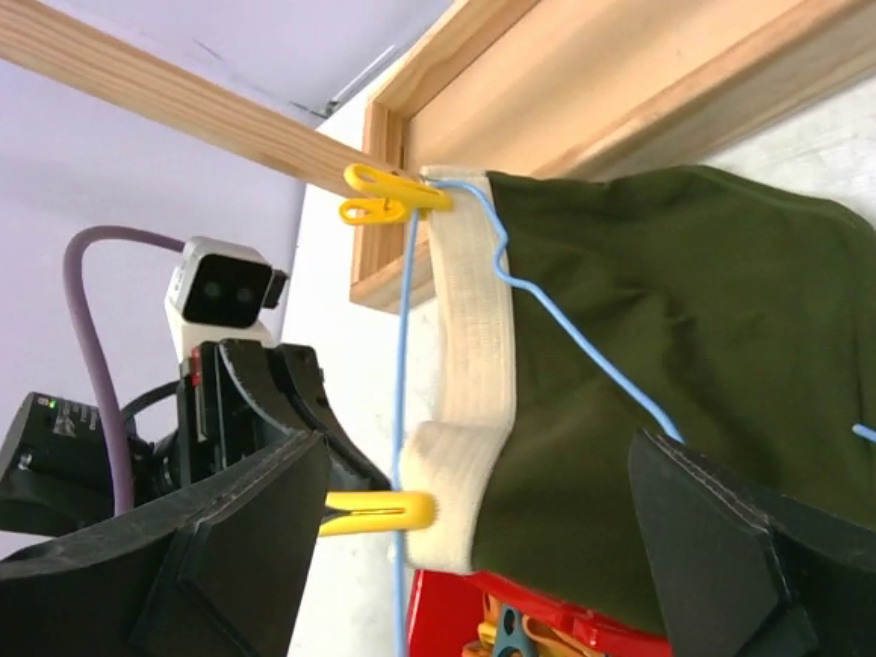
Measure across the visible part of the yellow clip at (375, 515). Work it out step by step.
Physical span ≈ 1.4 cm
Edge pixels: (374, 492), (377, 530)
Span in pixels = sqrt((377 - 374)^2 + (530 - 492)^2) = 38 px
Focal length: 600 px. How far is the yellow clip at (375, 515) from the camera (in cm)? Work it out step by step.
Depth = focal length * physical span / span in pixels = 600 * 1.4 / 38 = 22.1 cm
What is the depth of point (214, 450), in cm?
28.2
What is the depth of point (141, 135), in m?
0.746
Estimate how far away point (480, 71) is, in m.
0.548
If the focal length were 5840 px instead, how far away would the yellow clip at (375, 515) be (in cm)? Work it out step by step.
Depth = focal length * physical span / span in pixels = 5840 * 1.4 / 38 = 215.2 cm
